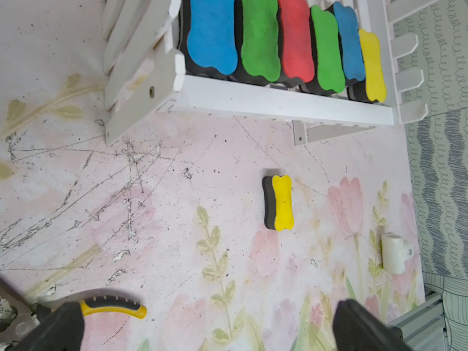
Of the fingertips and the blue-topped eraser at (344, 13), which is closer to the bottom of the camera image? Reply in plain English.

The fingertips are nearer the bottom of the camera image than the blue-topped eraser at (344, 13).

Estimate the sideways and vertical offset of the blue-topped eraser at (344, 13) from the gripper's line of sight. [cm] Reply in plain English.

The horizontal and vertical correction to target the blue-topped eraser at (344, 13) is 13.2 cm to the right and 9.4 cm up.

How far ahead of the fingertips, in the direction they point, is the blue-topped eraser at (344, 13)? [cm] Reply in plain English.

The approach-axis offset between the TCP and the blue-topped eraser at (344, 13) is 23.0 cm.

